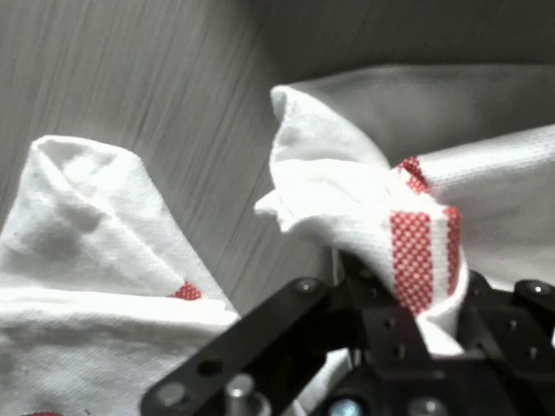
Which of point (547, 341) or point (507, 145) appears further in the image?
point (507, 145)

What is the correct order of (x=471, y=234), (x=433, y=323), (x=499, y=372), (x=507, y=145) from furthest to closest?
(x=471, y=234), (x=507, y=145), (x=433, y=323), (x=499, y=372)

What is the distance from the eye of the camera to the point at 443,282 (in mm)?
113

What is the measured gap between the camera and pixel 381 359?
0.09m

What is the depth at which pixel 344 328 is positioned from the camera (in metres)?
0.12

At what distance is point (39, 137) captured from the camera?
0.619 ft

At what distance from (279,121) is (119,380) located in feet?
0.45

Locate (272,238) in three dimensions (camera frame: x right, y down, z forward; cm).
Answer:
(-0.2, 1.4, 19.1)

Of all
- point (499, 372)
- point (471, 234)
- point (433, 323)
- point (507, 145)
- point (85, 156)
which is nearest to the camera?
point (499, 372)

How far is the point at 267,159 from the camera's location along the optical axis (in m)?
0.18

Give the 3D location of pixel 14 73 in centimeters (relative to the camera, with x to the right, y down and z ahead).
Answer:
(-10.5, -5.4, 18.0)

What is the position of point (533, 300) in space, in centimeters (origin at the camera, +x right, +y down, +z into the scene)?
(7.1, 2.6, 11.3)

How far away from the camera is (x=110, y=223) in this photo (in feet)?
0.59

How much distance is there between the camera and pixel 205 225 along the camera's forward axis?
193 mm

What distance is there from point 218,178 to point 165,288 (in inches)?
2.10

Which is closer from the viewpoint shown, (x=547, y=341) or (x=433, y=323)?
(x=547, y=341)

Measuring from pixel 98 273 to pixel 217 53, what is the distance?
105mm

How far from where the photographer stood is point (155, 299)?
0.19 m

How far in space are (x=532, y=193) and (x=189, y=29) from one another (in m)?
0.14

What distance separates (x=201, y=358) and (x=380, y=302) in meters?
0.05

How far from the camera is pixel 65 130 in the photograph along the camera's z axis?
186mm

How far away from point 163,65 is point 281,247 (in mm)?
90

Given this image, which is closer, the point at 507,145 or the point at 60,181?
the point at 507,145
